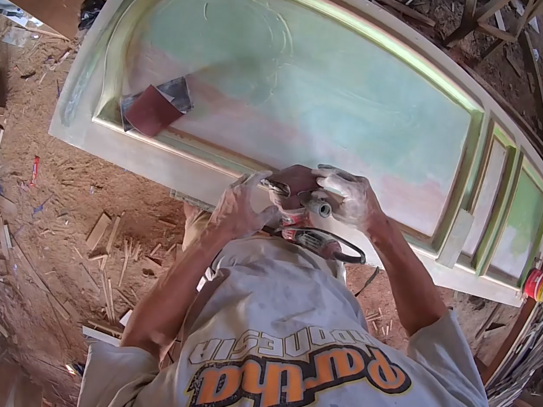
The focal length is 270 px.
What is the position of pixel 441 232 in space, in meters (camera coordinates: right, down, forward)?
(0.584, 0.103, 0.786)

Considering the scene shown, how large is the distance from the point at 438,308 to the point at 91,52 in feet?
3.382

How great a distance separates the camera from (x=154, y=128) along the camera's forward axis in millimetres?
582

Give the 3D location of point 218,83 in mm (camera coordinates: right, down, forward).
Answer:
(-137, -304, 622)

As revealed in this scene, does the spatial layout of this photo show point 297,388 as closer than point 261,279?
Yes

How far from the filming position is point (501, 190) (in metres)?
0.794

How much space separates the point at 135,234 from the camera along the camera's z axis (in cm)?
139.3

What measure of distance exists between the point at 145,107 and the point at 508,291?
1677 millimetres

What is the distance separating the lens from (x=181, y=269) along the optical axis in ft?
1.388

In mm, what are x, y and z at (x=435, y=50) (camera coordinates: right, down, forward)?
(540, -508, 657)

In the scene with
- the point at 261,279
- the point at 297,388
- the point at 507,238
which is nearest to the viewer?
the point at 297,388

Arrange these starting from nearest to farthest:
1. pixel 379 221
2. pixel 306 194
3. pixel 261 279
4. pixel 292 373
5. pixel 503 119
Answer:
pixel 292 373 < pixel 261 279 < pixel 379 221 < pixel 306 194 < pixel 503 119

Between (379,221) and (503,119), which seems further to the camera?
(503,119)

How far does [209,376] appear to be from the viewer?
0.217 m

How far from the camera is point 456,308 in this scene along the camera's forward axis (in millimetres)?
1812

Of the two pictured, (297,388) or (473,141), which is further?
(473,141)

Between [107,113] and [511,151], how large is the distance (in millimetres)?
1465

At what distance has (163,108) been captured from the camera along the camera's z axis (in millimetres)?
557

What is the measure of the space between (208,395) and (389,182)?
0.716m

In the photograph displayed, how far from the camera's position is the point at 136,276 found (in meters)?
1.449

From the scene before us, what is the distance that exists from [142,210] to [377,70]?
1.327m

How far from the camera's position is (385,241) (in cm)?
45.1

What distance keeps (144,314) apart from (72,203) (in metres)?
1.388
